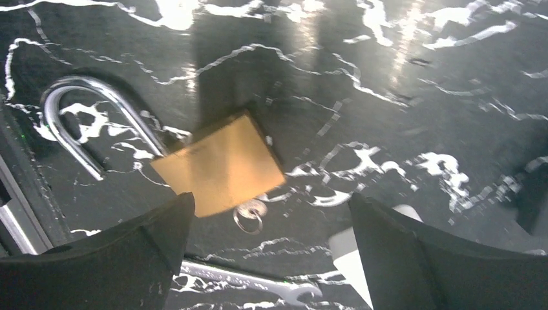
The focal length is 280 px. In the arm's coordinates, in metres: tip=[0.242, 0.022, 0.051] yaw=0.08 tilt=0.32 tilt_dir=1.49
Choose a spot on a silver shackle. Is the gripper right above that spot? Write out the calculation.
Silver shackle: pixel (69, 83)
Spot straight below the gripper: (269, 172)
Offset right in the picture ≈ -0.106 m
Offset up in the picture ≈ 0.050 m
Picture right, in the arm's axes = (cos(yaw), sin(yaw)) = (cos(0.08), sin(0.08)) = (0.997, 0.080)
Picture up, in the arm's axes = (-sin(yaw), cos(yaw)) = (-0.080, 0.997)
Move = offset right · picture right + offset up · picture up = -0.106 · (0.997, 0.080) + 0.050 · (-0.080, 0.997) = (-0.110, 0.041) m
Goal = tip + move = (0.242, 0.022) + (-0.110, 0.041) = (0.132, 0.063) m
Distance to move = √((-0.110)² + 0.041²) = 0.117 m
Lined up (within 0.02 m)? 0.117 ≥ 0.02, so no
